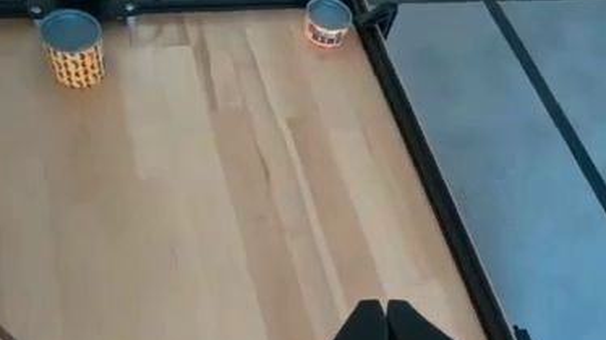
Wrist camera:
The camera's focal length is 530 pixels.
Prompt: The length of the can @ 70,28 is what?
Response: About 8.9 cm, I think.

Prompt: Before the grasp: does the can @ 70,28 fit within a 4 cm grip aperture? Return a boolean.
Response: false

